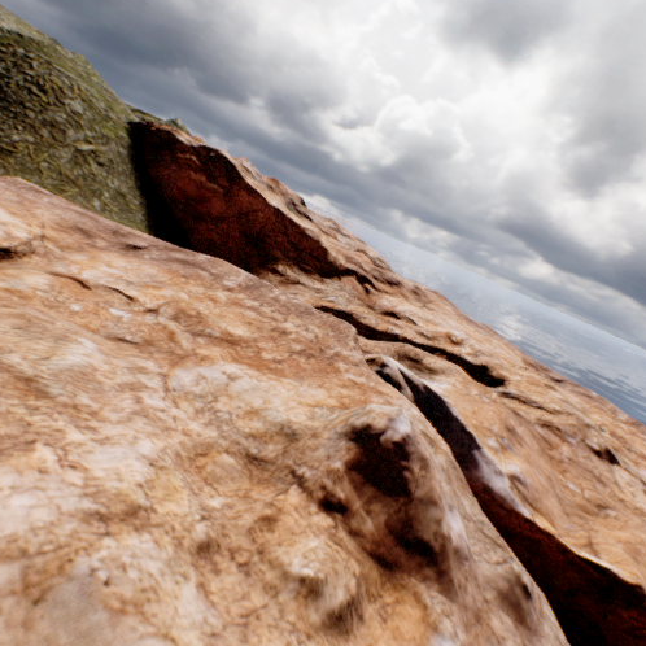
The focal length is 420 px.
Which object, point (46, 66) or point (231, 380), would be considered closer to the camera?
point (231, 380)

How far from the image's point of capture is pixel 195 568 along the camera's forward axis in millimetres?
9040

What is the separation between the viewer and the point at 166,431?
42.0 ft

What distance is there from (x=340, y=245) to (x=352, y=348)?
118 ft

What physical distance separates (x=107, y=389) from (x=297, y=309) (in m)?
13.0

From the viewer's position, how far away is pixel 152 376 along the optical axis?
15.0 meters

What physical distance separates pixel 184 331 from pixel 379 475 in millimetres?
10971

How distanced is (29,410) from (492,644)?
44.6ft

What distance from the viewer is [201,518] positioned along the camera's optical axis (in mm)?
10264

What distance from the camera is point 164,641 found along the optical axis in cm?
717

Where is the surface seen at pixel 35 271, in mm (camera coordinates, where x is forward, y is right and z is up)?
(17785, -12596, 2258)

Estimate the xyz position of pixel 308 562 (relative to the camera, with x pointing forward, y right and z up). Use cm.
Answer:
(1050, -38, -597)

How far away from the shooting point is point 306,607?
31.3ft

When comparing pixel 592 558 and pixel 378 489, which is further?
pixel 592 558

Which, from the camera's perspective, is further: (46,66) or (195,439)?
(46,66)

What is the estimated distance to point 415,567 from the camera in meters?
11.9

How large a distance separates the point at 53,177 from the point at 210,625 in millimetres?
31724

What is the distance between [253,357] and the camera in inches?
756

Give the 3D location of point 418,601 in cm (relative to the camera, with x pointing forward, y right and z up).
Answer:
(1119, 250, -732)

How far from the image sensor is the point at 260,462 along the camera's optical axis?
13.3 m

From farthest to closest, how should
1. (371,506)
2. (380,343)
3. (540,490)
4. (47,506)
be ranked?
(380,343), (540,490), (371,506), (47,506)

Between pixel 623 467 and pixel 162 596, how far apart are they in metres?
33.0

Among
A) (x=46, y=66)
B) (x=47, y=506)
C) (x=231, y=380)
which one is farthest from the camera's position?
(x=46, y=66)
